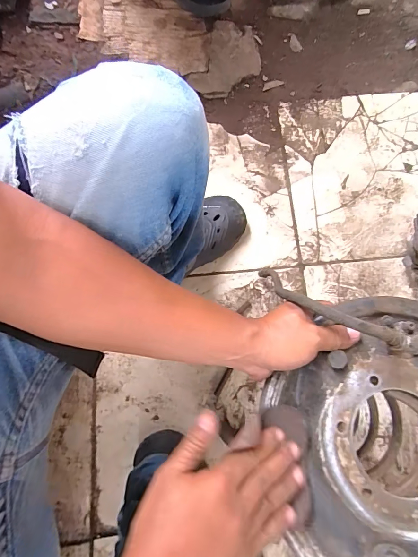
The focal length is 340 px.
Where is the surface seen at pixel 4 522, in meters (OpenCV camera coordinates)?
(-0.161, 0.190, 0.327)

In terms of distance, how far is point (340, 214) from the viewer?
693 millimetres

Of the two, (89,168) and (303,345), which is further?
(303,345)

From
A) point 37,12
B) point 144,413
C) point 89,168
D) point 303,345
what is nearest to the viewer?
point 89,168

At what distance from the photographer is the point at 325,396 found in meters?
0.368

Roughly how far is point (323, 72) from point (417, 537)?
85.2 cm

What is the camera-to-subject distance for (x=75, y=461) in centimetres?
65.4

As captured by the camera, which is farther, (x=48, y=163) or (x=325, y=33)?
(x=325, y=33)

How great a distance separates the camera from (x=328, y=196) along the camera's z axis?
0.704 m

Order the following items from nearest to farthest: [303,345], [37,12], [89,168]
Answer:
[89,168] → [303,345] → [37,12]

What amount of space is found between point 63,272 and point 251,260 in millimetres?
475

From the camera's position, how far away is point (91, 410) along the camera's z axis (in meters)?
0.664

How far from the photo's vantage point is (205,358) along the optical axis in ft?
1.079

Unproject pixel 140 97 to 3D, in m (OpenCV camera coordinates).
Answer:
(-0.048, -0.131, 0.231)

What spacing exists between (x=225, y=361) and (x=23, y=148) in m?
0.246

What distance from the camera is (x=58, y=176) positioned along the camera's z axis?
254mm

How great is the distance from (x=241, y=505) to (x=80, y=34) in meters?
0.929

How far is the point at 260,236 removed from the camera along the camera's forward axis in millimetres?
697

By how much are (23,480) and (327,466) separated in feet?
0.921

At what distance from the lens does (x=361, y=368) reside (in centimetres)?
36.4

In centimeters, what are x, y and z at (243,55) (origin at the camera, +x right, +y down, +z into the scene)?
(8.3, -53.5, 73.4)

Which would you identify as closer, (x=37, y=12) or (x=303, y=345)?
(x=303, y=345)

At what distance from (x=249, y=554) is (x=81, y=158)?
333 mm
